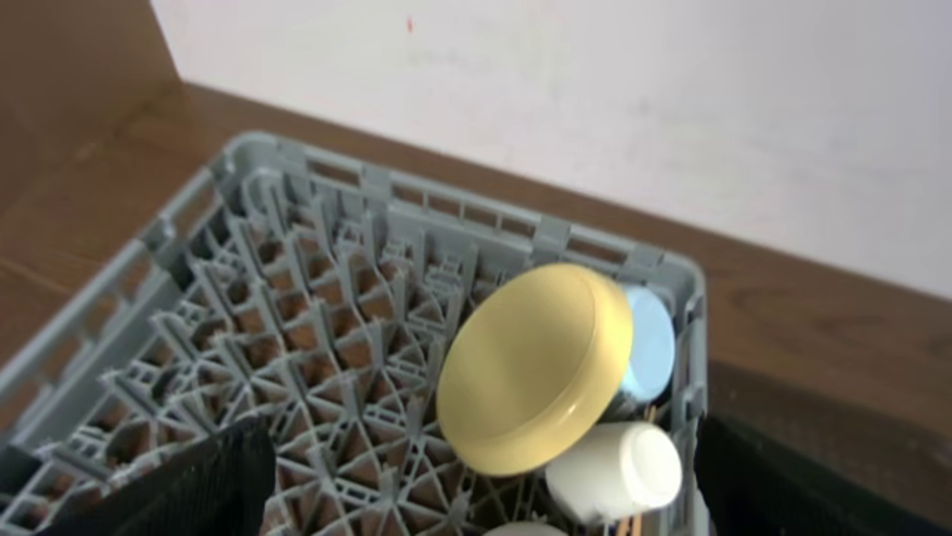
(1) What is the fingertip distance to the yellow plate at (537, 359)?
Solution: ~0.264 meters
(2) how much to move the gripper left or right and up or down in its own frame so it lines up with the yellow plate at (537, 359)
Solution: 0.043 meters to the right, 0.143 meters down
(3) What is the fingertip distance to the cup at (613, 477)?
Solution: ~0.287 meters
